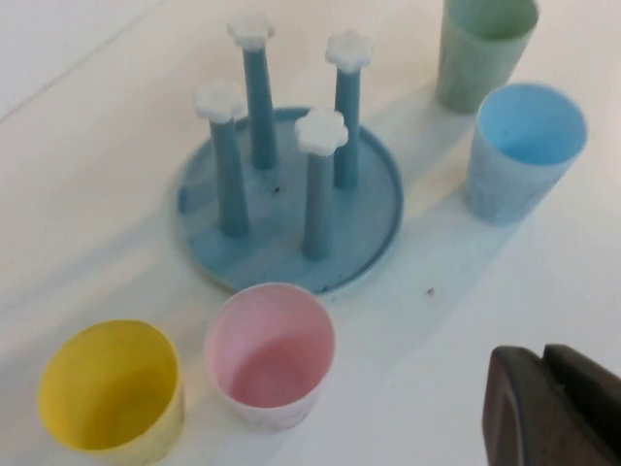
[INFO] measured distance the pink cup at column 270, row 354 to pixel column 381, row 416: 8.9 centimeters
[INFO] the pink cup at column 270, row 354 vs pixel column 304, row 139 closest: pixel column 304, row 139
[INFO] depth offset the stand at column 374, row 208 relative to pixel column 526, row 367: 39.3 centimeters
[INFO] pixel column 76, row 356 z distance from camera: 35.5 centimeters
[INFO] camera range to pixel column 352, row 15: 60.9 centimeters
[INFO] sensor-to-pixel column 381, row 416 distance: 40.7 centimeters
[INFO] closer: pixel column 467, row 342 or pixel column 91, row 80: pixel column 467, row 342
